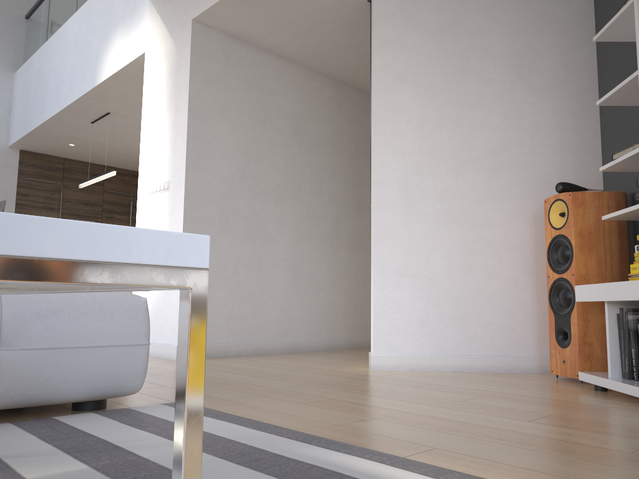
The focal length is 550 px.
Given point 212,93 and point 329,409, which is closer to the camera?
point 329,409

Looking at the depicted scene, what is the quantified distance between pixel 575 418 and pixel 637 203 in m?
1.64

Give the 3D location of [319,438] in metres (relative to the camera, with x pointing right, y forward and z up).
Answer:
(0.00, 1.55, -0.56)

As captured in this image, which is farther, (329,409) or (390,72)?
(390,72)

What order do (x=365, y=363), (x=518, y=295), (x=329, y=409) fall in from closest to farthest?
(x=329, y=409) < (x=518, y=295) < (x=365, y=363)

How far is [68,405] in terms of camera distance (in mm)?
2062

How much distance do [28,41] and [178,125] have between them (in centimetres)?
504

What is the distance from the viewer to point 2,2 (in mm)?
7685

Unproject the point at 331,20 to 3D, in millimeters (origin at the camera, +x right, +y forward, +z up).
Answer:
(91, 4121, 1633)

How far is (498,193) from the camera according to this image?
3458 millimetres

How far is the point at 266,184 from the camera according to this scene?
14.8ft

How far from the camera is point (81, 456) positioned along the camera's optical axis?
1331mm

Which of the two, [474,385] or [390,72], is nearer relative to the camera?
[474,385]

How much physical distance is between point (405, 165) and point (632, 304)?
4.96ft

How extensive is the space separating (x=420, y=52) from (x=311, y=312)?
2.29m

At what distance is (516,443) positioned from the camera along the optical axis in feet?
5.16

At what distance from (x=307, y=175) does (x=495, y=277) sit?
2026 mm

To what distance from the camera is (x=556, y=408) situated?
2.14m

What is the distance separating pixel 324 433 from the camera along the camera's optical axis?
5.47 feet

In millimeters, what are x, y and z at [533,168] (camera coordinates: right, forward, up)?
(1341, 3471, 448)

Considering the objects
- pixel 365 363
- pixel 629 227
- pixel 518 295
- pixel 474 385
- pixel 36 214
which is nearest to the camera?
pixel 474 385

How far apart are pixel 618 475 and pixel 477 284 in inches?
84.7

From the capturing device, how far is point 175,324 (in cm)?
390
